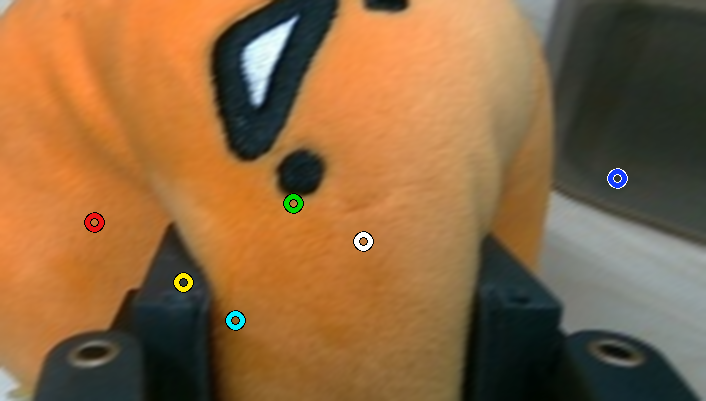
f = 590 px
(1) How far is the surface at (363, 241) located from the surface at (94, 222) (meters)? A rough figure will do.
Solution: 0.05 meters.
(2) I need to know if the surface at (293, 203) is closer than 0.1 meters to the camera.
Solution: Yes.
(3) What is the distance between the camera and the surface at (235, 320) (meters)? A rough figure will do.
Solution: 0.07 meters.
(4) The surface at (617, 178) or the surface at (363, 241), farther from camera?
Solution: The surface at (617, 178).
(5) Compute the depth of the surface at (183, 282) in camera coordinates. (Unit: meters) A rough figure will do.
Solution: 0.07 meters.
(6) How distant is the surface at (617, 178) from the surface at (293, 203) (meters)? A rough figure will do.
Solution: 0.18 meters.
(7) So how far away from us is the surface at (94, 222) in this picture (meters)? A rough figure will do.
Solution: 0.09 meters.
